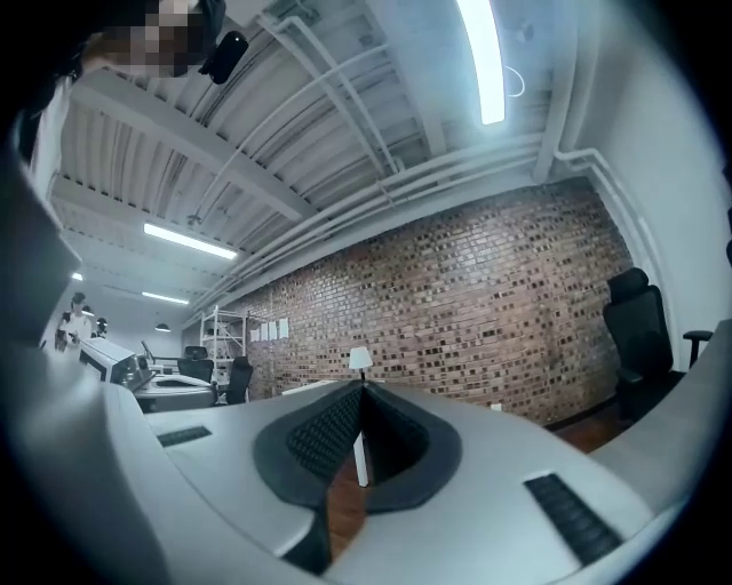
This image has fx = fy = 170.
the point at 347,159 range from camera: 1.49 m
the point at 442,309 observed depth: 1.47 m
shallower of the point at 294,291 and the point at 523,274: The point at 523,274
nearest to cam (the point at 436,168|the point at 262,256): The point at 436,168
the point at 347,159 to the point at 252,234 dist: 1.84 m
